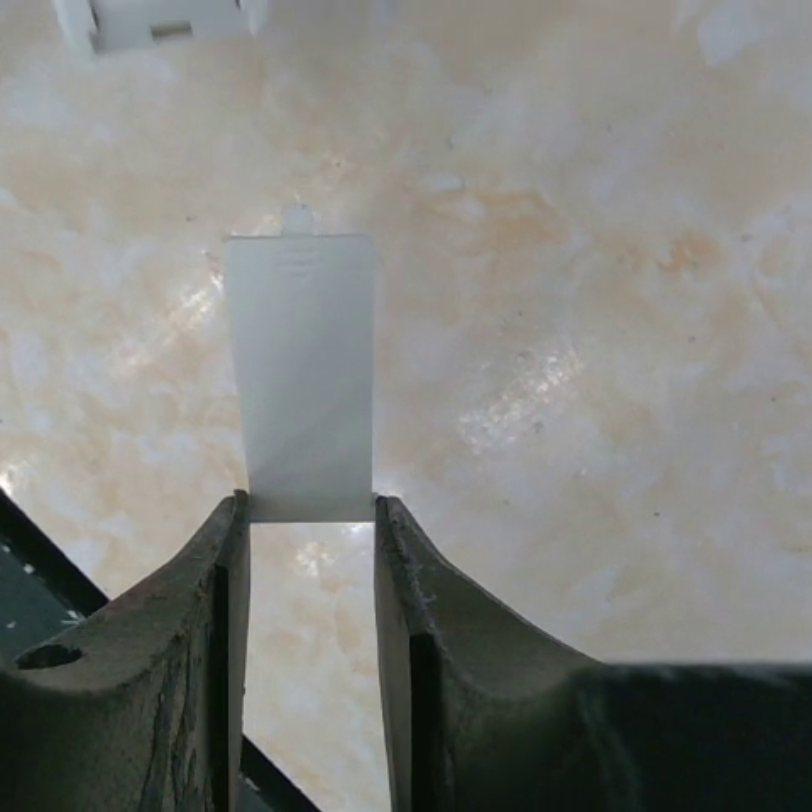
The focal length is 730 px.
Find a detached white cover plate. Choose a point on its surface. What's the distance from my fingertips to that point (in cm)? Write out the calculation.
Where the fingertips would meet: pixel (316, 512), depth ≈ 14.9 cm
Detached white cover plate: pixel (296, 274), depth ≈ 12.0 cm
Forward = object depth - fingertip depth = 12.0 - 14.9 = -2.9 cm
Right of the fingertips ≈ -0.2 cm
Down from the fingertips ≈ -4.3 cm
Total distance = √(forward² + right² + down²) = √((-2.9)² + (-0.2)² + (-4.3)²) = 5.2 cm
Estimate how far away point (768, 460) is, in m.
0.214
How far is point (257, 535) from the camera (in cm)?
23.6
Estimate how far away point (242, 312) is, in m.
0.123
